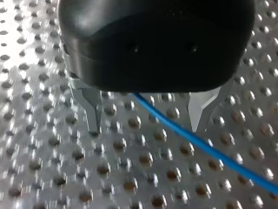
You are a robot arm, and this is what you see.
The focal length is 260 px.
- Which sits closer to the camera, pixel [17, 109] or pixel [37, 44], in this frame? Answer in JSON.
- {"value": "pixel [17, 109]"}
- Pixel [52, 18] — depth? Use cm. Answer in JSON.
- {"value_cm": 23.4}
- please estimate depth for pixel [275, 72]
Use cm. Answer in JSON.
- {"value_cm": 20.9}
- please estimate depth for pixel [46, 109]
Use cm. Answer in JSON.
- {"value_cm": 19.1}
